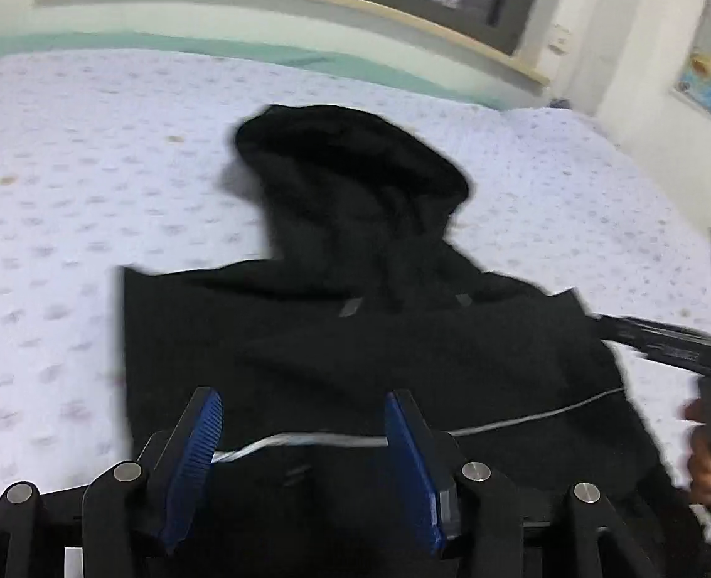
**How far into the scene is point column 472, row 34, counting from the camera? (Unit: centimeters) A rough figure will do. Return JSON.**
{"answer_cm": 94}

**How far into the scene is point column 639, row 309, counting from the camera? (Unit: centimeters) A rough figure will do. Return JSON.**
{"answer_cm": 52}

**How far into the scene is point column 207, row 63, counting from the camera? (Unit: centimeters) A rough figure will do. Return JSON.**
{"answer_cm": 58}

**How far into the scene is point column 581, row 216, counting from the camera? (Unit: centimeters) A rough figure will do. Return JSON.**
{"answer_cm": 66}

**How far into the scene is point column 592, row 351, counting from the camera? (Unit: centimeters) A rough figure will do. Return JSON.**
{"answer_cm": 36}

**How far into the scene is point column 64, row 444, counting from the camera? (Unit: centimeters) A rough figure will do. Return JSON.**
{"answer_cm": 16}

